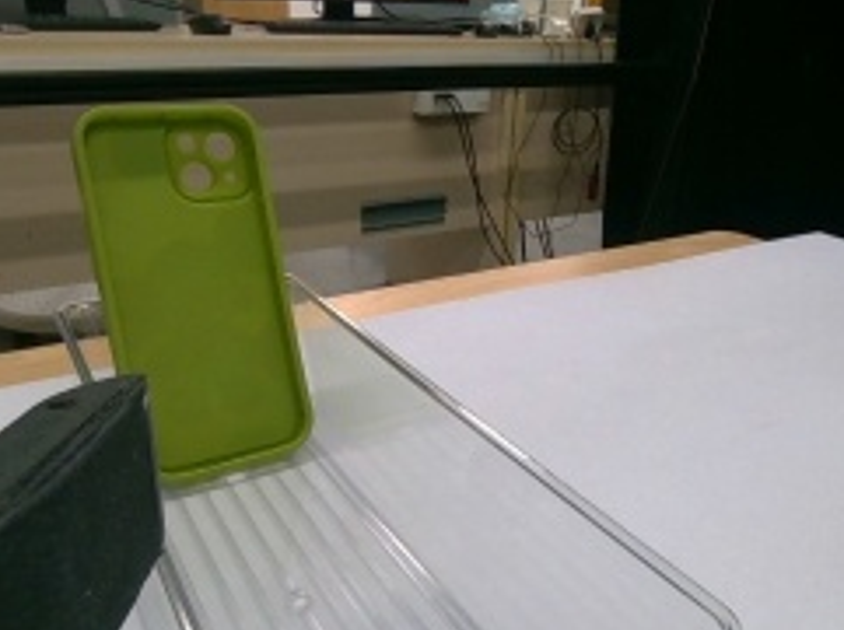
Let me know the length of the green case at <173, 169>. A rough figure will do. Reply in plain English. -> The length of the green case at <173, 169> is about 15 cm.
